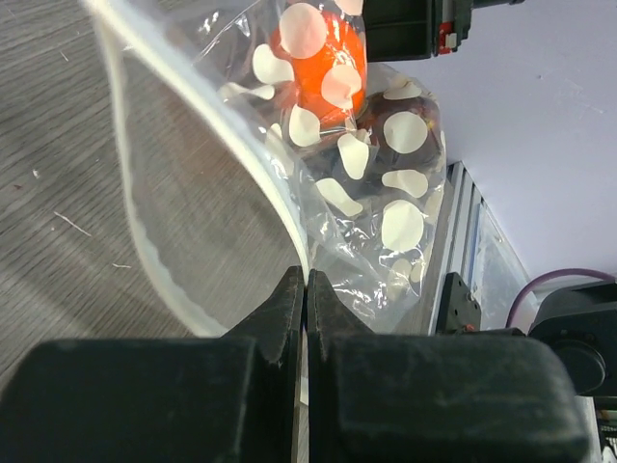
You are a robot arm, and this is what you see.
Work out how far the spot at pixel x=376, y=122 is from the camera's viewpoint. Somewhere near 0.27m.
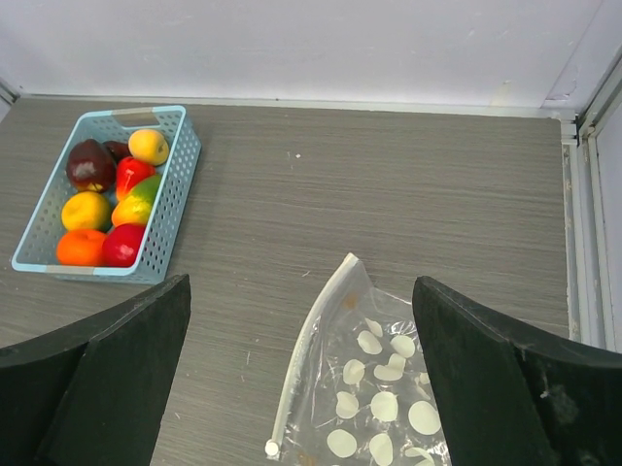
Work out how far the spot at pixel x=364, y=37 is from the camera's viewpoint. Somewhere near 0.57m.
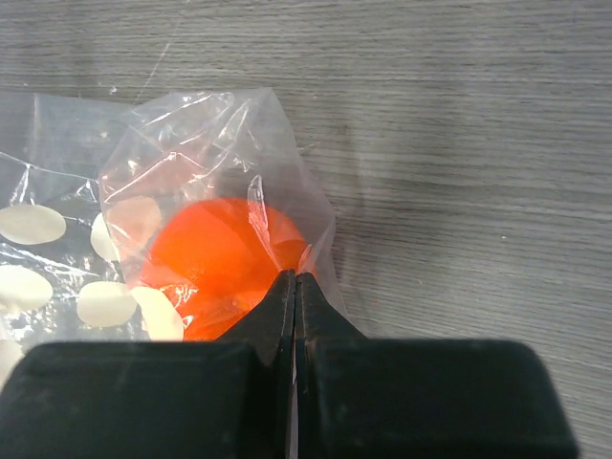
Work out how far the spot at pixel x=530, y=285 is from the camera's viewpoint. Somewhere near 0.17m.
